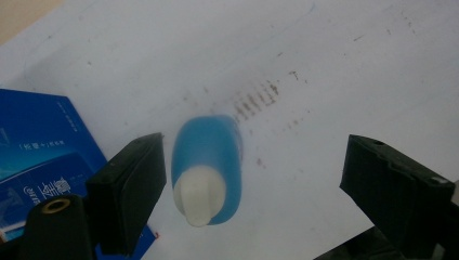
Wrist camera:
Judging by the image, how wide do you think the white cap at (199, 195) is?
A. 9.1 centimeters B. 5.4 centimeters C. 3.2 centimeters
C
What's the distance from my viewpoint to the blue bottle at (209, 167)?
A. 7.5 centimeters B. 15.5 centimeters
B
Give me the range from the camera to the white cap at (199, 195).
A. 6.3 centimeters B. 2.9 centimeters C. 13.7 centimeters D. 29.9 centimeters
C
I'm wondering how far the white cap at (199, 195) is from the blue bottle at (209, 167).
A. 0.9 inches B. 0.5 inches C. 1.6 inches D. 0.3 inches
A
